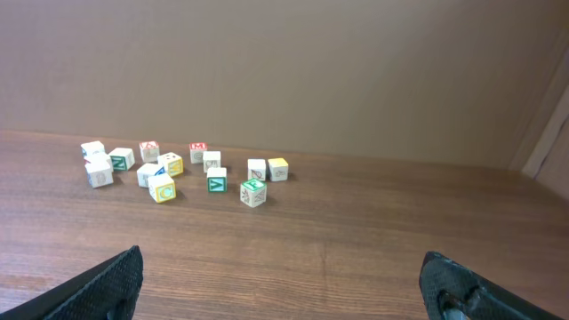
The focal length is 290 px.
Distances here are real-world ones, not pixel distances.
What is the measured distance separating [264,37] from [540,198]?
23.54 inches

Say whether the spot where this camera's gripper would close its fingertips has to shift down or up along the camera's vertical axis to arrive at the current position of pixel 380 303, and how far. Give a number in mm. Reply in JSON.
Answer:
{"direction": "down", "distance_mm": 117}

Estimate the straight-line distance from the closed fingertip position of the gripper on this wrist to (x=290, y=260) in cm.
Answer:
26.8

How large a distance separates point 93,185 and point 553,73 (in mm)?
863

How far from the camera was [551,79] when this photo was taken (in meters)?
0.57

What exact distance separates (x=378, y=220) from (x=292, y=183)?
0.16 meters

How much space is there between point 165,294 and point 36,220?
229 mm

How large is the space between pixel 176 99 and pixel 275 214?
0.34 meters

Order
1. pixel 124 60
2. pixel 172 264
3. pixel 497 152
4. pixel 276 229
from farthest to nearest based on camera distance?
pixel 497 152, pixel 124 60, pixel 276 229, pixel 172 264

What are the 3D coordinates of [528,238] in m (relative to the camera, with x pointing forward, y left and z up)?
(0.421, -0.365, -0.117)

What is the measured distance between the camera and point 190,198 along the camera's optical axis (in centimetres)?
44.8

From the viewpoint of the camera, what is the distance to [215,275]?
0.32 metres

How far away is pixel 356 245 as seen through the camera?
1.247 ft

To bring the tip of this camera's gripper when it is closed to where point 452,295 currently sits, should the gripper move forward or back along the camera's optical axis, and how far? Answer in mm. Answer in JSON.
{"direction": "back", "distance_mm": 17}

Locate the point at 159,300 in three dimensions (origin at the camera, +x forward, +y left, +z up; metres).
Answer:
(0.284, 0.121, -0.140)

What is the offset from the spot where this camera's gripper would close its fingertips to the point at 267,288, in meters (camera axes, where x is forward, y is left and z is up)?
(0.213, 0.015, -0.103)

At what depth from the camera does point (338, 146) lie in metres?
0.64

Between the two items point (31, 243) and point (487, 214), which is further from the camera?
point (487, 214)

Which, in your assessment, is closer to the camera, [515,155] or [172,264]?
[172,264]

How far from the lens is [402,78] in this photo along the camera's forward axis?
573 mm

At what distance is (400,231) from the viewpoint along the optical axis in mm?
413

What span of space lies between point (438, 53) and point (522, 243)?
1.167ft

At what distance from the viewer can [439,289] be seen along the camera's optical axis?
0.08 meters

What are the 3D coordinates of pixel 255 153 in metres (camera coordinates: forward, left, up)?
(0.615, 0.055, 0.013)

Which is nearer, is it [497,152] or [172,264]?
[172,264]

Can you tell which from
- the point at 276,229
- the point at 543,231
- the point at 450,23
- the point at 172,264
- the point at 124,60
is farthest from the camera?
the point at 124,60

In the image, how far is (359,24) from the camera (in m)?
0.53
